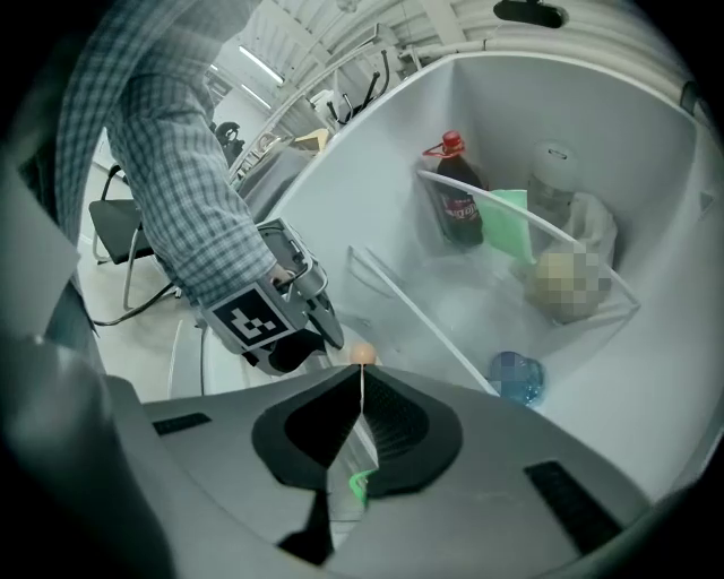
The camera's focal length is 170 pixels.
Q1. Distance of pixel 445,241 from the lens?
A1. Estimated at 48.0cm.

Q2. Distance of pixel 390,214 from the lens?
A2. Estimated at 33.2cm.

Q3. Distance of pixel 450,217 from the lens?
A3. Estimated at 35.9cm.

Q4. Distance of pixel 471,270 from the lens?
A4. Estimated at 43.6cm.

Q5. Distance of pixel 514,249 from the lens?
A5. Estimated at 24.9cm.

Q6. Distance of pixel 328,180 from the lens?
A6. Estimated at 23.1cm.

